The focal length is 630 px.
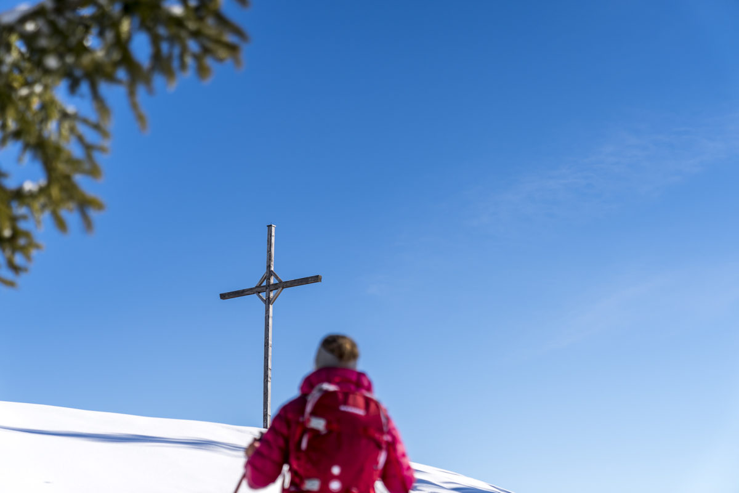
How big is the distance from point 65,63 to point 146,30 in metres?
0.45

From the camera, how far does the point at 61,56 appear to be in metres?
3.19

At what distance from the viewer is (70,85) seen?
335cm

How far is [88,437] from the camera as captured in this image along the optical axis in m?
8.37

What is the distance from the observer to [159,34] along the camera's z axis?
127 inches

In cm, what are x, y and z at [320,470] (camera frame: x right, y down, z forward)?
(-24, 111, 315)

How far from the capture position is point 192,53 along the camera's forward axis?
332cm

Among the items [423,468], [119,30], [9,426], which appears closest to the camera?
[119,30]

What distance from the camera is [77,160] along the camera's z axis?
3430mm

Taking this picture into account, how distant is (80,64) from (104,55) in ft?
0.40

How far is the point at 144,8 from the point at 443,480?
9.47 m

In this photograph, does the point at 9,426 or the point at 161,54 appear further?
the point at 9,426

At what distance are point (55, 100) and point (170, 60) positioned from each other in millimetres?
810

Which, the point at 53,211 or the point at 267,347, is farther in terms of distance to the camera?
the point at 267,347

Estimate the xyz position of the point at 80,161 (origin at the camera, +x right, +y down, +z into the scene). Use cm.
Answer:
(-157, -46, 344)

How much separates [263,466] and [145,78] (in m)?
2.08

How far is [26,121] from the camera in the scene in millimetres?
3445

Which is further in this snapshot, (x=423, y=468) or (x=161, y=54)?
(x=423, y=468)

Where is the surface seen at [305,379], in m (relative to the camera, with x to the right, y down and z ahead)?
(-0.34, 0.71, 3.35)

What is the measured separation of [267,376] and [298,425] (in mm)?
9695

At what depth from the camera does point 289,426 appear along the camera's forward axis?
10.8 feet

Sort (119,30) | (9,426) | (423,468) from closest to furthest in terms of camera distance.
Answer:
(119,30), (9,426), (423,468)

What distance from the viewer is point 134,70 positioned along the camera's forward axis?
10.3 feet
